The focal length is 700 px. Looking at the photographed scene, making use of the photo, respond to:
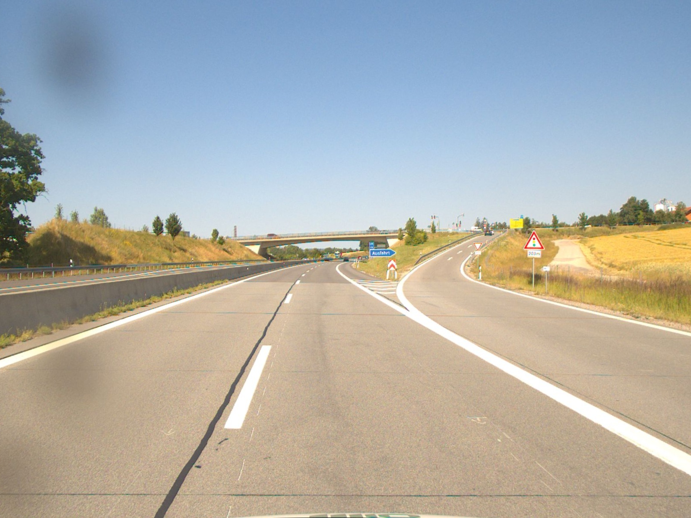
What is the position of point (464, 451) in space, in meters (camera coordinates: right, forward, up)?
(0.96, 5.64, -1.48)

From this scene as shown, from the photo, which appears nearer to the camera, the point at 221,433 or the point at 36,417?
the point at 221,433

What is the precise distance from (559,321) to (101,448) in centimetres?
1413

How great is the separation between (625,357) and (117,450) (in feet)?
28.0

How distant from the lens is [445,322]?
17.1 meters

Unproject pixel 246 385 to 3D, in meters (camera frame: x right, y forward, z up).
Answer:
(-1.18, 8.29, -1.43)

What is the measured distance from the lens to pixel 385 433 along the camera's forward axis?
20.2ft

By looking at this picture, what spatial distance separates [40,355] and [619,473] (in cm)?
855

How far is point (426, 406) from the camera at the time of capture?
734cm

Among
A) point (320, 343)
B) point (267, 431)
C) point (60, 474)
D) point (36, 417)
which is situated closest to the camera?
point (60, 474)

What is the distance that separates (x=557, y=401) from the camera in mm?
7734

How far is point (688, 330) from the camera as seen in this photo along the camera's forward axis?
15.7 meters

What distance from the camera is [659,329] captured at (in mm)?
15838

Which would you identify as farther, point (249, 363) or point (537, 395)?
point (249, 363)

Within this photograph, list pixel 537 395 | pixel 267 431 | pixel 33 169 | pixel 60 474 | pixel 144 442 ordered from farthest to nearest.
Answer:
pixel 33 169 → pixel 537 395 → pixel 267 431 → pixel 144 442 → pixel 60 474

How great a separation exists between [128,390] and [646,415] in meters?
5.61

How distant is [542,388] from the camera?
27.7 feet

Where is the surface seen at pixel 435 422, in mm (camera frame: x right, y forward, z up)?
(842, 6593, -1468)

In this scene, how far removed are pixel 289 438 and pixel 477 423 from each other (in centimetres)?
192

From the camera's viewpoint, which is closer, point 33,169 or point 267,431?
point 267,431

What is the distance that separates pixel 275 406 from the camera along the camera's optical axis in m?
7.13

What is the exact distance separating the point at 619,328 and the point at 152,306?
13058mm

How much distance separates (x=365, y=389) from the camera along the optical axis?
8.21m
